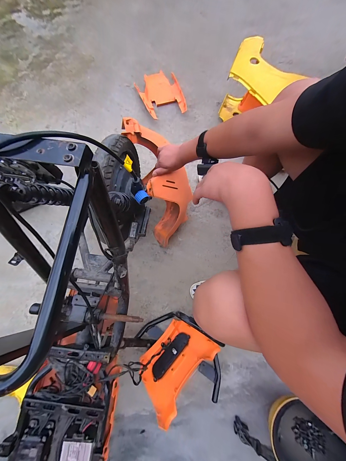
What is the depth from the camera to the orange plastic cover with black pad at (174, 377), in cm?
55.7
